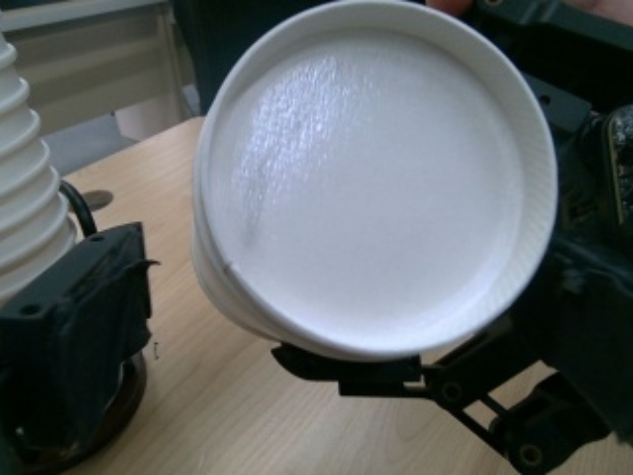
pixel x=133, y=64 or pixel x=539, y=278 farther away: Pixel x=133, y=64
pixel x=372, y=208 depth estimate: 10 cm
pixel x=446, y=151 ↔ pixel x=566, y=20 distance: 7 cm
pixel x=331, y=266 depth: 9 cm
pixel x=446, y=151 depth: 10 cm
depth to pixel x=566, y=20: 13 cm
